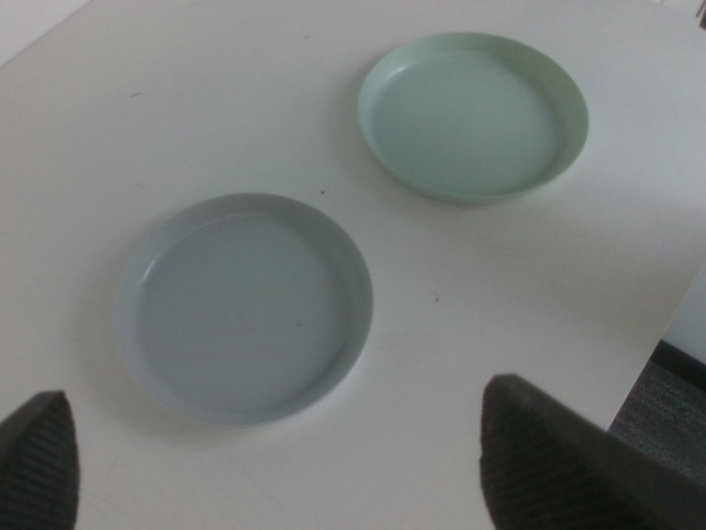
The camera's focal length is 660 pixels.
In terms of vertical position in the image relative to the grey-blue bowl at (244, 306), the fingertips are further down.
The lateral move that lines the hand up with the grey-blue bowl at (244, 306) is 16 millimeters left.
